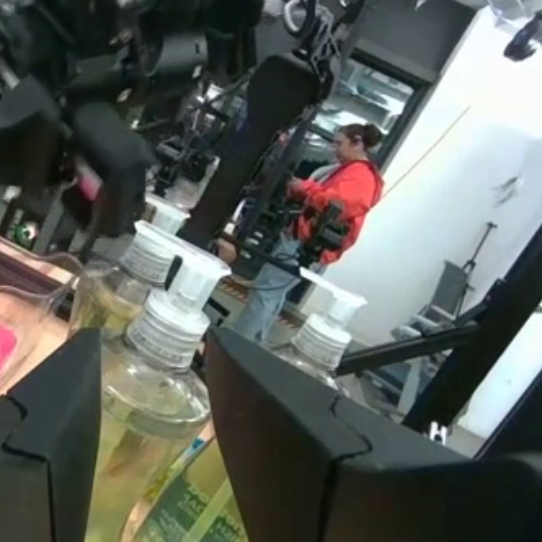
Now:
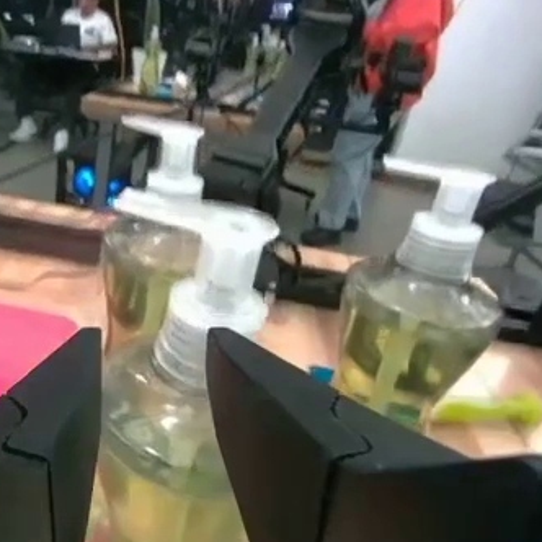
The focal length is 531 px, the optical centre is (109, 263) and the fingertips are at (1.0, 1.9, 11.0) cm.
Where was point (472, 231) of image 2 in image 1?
[344, 334]
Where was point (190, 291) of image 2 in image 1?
[163, 297]
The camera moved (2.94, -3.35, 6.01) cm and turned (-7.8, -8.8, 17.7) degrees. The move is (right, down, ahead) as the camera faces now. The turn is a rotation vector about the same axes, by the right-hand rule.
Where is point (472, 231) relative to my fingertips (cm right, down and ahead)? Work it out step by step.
In image 1: (344, 334)
Lens distortion: small
With the camera's turn undone = (344, 334) rotated by (7.8, 8.8, -17.7) degrees = (449, 171)
Parallax in y = 171 - 231 = -60 px
Pixels from centre = 171 - 263 = -92 px
Depth = (focal length * move down - pixels from centre * move ahead) / parallax = (531 * (-3.35) - (-92) * 6.01) / (-60) = (-1778.85 - (-552.92)) / (-60) = -1225.93 / (-60) = 20.4 cm
Right of the camera: about 14.1 cm
Down from the camera: about -1.3 cm
Offset = (right, down, depth) - fingertips = (14.1, -1.3, 20.4) - (1.0, 1.9, 11.0) = (13.1, -3.2, 9.4) cm
Between the fingers? no
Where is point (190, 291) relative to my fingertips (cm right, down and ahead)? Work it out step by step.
In image 1: (163, 297)
Lens distortion: small
With the camera's turn undone = (163, 297) rotated by (7.8, 8.8, -17.7) degrees = (243, 194)
Parallax in y = 194 - 291 = -97 px
Pixels from centre = 194 - 263 = -69 px
Depth = (focal length * move down - pixels from centre * move ahead) / parallax = (531 * (-3.35) - (-69) * 6.01) / (-97) = (-1778.85 - (-414.69)) / (-97) = -1364.16 / (-97) = 14.1 cm
Right of the camera = (x - centre x) * depth / focal length = (190 - 109) * 14.1 / 531 = 2.2 cm
Down from the camera = (y - centre y) * depth / focal length = (291 - 263) * 14.1 / 531 = 0.7 cm
Offset = (right, down, depth) - fingertips = (2.2, 0.7, 14.1) - (1.0, 1.9, 11.0) = (1.2, -1.2, 3.1) cm
Between the fingers? no
